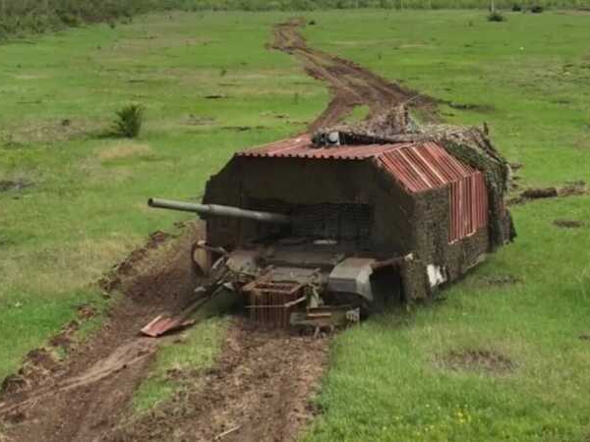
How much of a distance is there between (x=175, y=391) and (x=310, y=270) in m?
4.39

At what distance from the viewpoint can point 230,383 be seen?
14.4 meters

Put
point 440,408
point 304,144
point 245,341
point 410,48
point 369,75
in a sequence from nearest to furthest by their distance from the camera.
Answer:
point 440,408 < point 245,341 < point 304,144 < point 369,75 < point 410,48

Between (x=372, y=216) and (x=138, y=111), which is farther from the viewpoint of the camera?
(x=138, y=111)

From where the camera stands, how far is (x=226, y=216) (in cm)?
1825

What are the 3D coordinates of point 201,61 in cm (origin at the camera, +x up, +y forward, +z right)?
(1152, 7009, -677)

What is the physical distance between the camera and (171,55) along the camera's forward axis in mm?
75353

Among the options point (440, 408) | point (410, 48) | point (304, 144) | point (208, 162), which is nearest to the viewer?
point (440, 408)

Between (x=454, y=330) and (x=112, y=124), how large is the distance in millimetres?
27219

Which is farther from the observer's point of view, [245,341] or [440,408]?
[245,341]

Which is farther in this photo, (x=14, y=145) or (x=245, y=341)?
(x=14, y=145)

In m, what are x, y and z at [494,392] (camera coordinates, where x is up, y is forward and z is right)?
(-2.42, 13.60, 2.81)

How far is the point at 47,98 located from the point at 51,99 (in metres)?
0.46

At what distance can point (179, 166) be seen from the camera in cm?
3337

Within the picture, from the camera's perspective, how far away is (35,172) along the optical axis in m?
31.9

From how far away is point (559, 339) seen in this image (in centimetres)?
1585

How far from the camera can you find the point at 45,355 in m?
15.9

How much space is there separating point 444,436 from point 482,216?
881 cm

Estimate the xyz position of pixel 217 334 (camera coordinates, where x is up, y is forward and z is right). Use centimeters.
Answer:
(-191, 1634, -130)

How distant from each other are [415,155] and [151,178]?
1451cm

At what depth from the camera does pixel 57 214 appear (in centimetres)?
2614

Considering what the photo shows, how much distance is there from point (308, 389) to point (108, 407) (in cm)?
286

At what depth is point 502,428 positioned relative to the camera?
1257 cm
